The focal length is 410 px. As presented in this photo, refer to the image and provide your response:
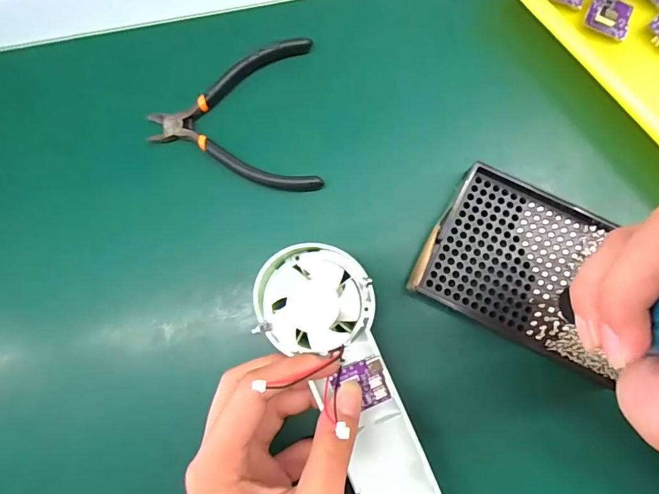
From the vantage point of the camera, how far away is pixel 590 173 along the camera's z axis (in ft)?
0.881

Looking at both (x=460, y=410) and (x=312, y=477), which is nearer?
(x=312, y=477)

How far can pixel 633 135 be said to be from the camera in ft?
0.814

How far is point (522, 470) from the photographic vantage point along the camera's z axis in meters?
0.231

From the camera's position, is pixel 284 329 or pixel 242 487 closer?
pixel 242 487

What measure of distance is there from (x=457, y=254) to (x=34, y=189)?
0.296 metres

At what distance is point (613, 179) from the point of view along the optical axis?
260 mm

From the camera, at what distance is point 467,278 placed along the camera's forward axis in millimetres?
246

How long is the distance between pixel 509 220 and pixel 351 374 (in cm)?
13.4

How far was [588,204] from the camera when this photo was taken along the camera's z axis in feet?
0.893

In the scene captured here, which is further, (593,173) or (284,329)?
(593,173)

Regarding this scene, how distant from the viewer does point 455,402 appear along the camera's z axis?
0.241 m

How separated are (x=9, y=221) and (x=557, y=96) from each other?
0.386 m

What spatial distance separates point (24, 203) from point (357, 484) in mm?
288

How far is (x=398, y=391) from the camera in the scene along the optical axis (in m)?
0.227

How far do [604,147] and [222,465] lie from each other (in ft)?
0.960

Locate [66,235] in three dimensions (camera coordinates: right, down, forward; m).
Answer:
(-0.191, -0.008, 0.315)

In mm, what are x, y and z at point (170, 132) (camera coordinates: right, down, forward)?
(-104, -76, 280)

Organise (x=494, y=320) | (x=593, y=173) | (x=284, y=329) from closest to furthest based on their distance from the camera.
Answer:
1. (x=284, y=329)
2. (x=494, y=320)
3. (x=593, y=173)

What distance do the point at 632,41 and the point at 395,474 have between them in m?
0.317

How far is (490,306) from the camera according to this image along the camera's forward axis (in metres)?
0.243

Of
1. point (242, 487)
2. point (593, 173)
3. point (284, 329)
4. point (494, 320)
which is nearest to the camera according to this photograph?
point (242, 487)

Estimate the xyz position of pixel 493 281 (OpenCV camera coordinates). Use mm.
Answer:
(101, 21, 244)
